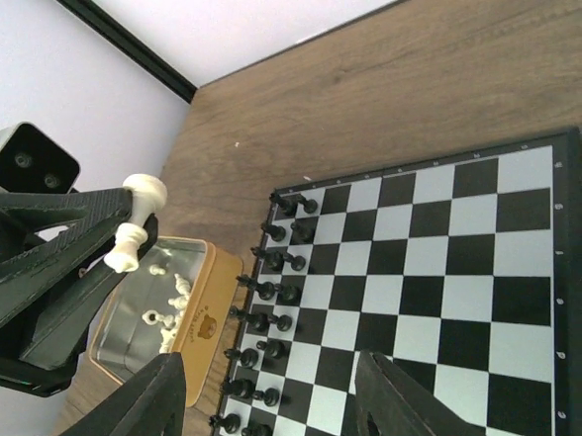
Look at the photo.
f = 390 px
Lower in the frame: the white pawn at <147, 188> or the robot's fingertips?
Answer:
the robot's fingertips
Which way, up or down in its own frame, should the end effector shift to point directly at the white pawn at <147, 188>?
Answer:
up
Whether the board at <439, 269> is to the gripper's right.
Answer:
yes
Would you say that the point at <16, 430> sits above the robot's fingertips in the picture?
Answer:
no
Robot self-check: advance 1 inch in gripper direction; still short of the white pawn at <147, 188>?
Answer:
yes
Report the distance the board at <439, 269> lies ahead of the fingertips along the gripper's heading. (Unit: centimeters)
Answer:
17.8
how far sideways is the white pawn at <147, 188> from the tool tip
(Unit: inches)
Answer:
left 1.9
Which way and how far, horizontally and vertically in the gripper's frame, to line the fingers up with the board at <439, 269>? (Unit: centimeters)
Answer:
right 12.7; down 7.1
